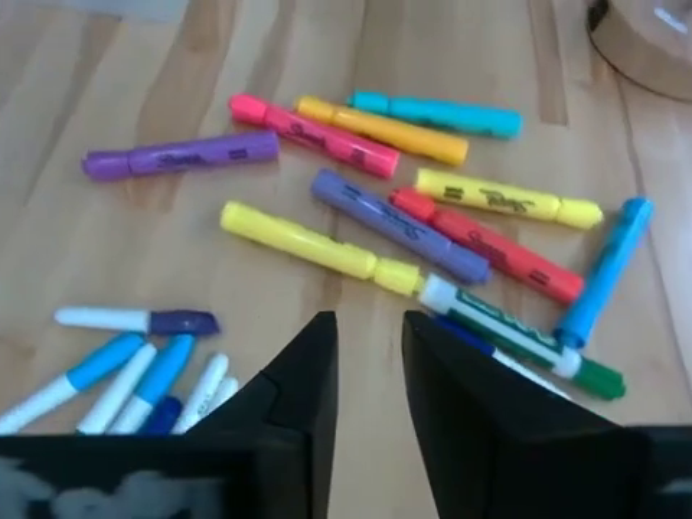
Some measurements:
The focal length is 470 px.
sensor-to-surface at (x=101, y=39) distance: 14 inches
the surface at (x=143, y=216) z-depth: 11 inches
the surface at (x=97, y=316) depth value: 10 inches
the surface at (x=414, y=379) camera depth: 4 inches
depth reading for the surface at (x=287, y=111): 12 inches
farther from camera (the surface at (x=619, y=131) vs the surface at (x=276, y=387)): The surface at (x=619, y=131)
